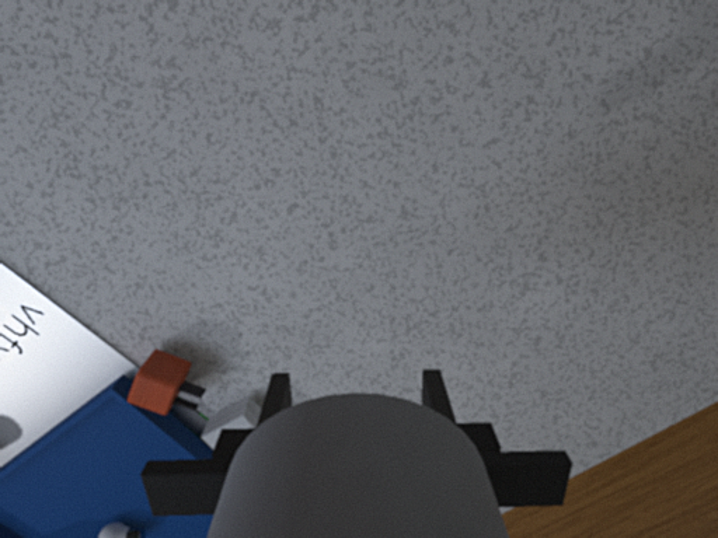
Give me the range from the camera to the bulb at (121, 531). Measure in millimeters. Roughly is fine. 370 mm.
Seen from the camera, which is farther off, the point at (58, 286) or the tray at (97, 472)? The tray at (97, 472).
The point at (93, 363) or the point at (240, 59): which one is farther away from the camera? The point at (93, 363).
depth of the plug at (163, 384)
Measure in millimeters. Roughly is fine. 292 mm.
Distance of the tray at (97, 472) relative to the plug at (163, 384)? Measure in millimeters. Roughly is fine. 143 mm.
What depth does the camera see the point at (692, 69) at? Measure in millimeters. Roughly is fine. 249 mm.
The bulb at (121, 531) to the point at (93, 363), how far? Measure in millimeters. Roughly is fine. 163 mm.
How far does the camera sit from the point at (656, 133)? Measure in millimeters. Roughly is fine. 263 mm.
